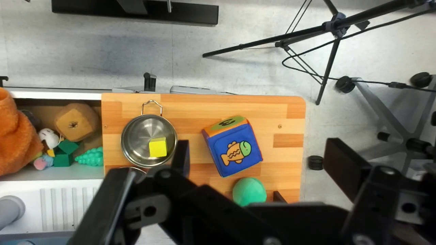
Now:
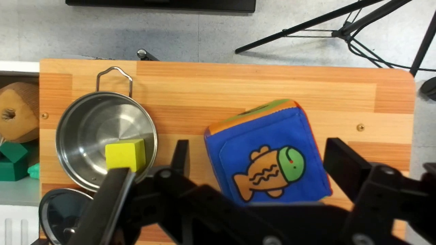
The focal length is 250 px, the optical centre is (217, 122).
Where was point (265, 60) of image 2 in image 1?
[226, 62]
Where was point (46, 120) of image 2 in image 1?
[106, 129]
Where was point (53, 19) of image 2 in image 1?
[39, 24]
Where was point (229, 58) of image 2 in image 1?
[198, 60]
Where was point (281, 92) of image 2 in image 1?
[240, 109]
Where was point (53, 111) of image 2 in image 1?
[110, 123]
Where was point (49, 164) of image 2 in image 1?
[109, 154]
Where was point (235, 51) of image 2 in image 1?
[203, 55]
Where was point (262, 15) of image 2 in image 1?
[223, 26]
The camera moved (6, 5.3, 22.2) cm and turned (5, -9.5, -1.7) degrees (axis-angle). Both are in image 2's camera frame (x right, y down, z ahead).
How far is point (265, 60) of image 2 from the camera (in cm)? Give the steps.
In image 1: (226, 62)
Lens distortion: small
Without the rotation = (226, 62) rotated by (-5, 9.5, 1.7) degrees = (269, 85)
Disparity in y = 85 − 60 = 25 px
Pixels from centre = 85 − 122 = -37 px
Depth = (focal length × move down − pixels from centre × move ahead) / disparity = (250 × 5.3 − (-37) × 22.2) / 25 = (1325 − (-821.4)) / 25 = 2146.4 / 25 = 85.9 cm
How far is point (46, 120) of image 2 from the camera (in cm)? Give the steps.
In image 1: (106, 129)
Lens distortion: small
Without the rotation = (106, 129) rotated by (-5, 9.5, 1.7) degrees = (152, 147)
Disparity in x = 152 − 46 = 106 px
Pixels from centre = 152 − 217 = -65 px
Depth = (focal length × move right − pixels from centre × move ahead) / disparity = (250 × 6 − (-65) × 22.2) / 106 = (1500 − (-1443)) / 106 = 2943 / 106 = 27.8 cm
